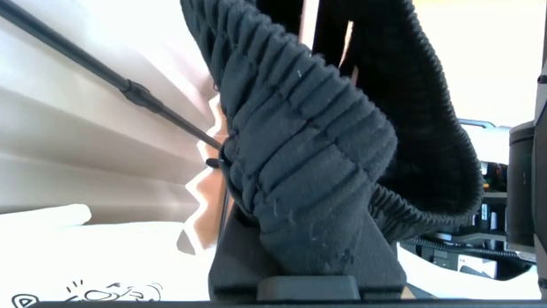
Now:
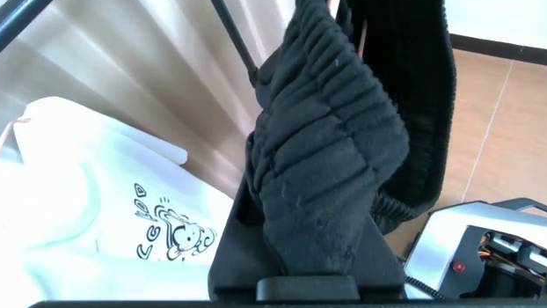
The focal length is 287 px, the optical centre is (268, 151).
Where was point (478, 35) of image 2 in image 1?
out of view
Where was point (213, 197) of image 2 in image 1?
[145, 236]
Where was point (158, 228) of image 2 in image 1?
out of view
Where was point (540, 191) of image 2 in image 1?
[453, 104]
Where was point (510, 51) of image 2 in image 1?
out of view
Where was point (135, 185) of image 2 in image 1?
[14, 299]
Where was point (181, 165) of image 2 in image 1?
[86, 224]
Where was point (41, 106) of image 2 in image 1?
out of view
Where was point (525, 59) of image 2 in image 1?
out of view
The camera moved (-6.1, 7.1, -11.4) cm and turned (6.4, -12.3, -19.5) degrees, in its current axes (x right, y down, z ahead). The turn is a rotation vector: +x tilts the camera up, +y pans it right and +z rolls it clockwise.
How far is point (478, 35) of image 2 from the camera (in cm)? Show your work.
Same point in image 1: out of view, so can't triangulate
Estimated depth ≈ 128.3 cm
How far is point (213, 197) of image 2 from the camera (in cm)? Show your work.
Same point in image 1: (145, 236)
Lens distortion: small
With the camera's turn undone = (145, 236) rotated by (-6.4, 12.3, 19.5) degrees = (184, 229)
Parallax in y = 229 - 197 = 32 px
Pixels from centre = 229 - 151 = 78 px
Depth = (focal length · move down - pixels from centre · move ahead) / parallax = (287 · 7.1 - 78 · (-11.4)) / 32 = (2037.7 - (-889.2)) / 32 = 2926.9 / 32 = 91.5 cm
